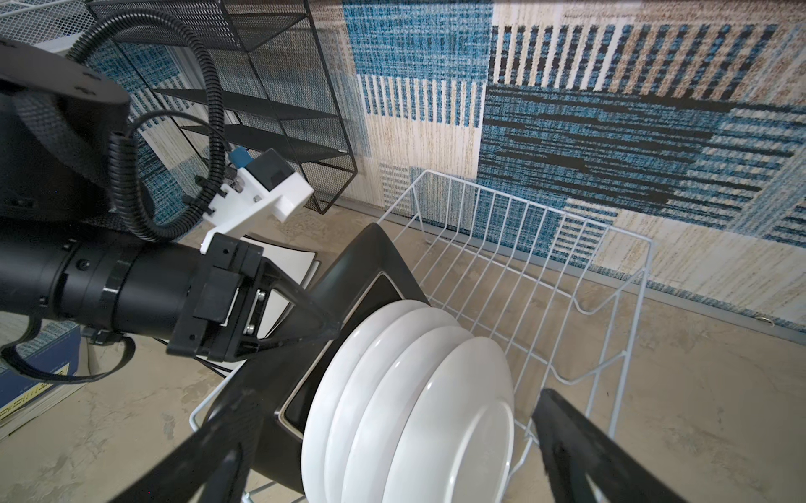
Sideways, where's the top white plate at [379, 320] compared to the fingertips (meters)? Just about 0.014 m left.
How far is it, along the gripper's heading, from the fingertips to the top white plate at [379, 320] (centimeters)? 12.6 cm or so.
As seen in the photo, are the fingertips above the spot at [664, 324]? No.
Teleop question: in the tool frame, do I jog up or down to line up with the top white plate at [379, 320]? Move down.
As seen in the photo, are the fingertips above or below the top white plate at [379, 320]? The fingertips appear below the top white plate at [379, 320] in the photo.
